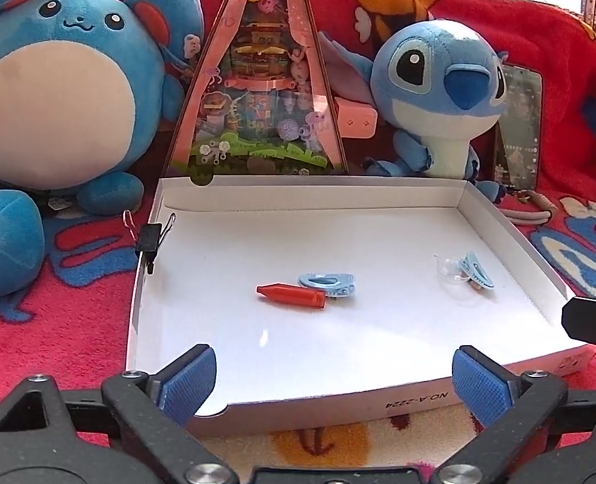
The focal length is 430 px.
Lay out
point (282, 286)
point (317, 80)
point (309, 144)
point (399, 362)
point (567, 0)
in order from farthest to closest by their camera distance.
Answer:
point (567, 0), point (309, 144), point (317, 80), point (282, 286), point (399, 362)

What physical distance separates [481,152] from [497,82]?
135mm

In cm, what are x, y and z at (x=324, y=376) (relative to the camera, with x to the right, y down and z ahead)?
(1.5, 7.9, 24.4)

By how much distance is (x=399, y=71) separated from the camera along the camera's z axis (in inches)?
14.53

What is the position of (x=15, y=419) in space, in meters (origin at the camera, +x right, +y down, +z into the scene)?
(-0.064, 0.039, 0.074)

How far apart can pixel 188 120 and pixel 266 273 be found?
15.7 cm

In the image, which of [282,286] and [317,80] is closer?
[282,286]

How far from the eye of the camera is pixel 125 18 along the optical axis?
0.31 metres

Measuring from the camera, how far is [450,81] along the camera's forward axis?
0.35 metres

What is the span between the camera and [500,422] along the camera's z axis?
72mm

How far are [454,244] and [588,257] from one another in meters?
0.16

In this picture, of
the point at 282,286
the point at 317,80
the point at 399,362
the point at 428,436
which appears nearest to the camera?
the point at 428,436

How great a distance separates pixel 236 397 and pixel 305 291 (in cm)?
9.1

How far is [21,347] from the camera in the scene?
0.23 metres

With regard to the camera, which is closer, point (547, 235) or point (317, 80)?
point (317, 80)

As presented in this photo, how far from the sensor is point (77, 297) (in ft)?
0.89

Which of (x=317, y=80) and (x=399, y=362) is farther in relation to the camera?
(x=317, y=80)

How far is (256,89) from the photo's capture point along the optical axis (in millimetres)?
365

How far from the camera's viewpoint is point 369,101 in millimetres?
408

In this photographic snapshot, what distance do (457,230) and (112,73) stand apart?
33.6cm

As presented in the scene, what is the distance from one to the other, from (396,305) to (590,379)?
0.527 feet

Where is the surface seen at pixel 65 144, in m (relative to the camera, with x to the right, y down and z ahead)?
(-0.186, -0.076, 0.300)

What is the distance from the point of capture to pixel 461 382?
125 millimetres
